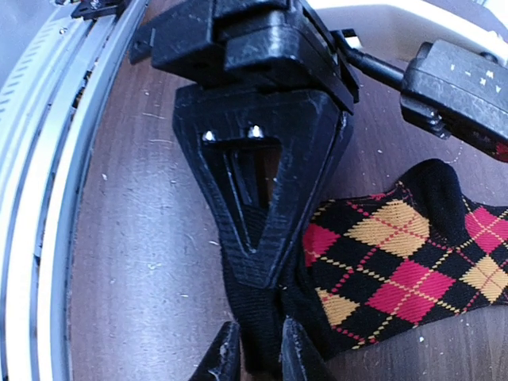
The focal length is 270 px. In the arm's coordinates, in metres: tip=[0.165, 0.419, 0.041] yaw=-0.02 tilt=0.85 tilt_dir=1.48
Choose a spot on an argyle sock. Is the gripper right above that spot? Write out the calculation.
Argyle sock: pixel (408, 257)
Going straight down, the gripper lands at: (258, 329)
Offset right in the image ≈ 0.083 m
Offset up in the image ≈ 0.030 m
Image right, in the arm's axes = (cos(yaw), sin(yaw)) = (cos(-0.02), sin(-0.02)) = (1.000, -0.020)
Image up, in the arm's axes = (-sin(yaw), cos(yaw)) = (0.020, 1.000)
Move = offset right × image right + offset up × image up = 0.083 × (1.000, -0.020) + 0.030 × (0.020, 1.000) = (0.084, 0.028) m
Target = tip + move = (0.165, 0.419) + (0.084, 0.028) = (0.249, 0.447) m
Length of the move = √(0.084² + 0.028²) = 0.089 m
Lined up (within 0.02 m)? 0.089 ≥ 0.02, so no
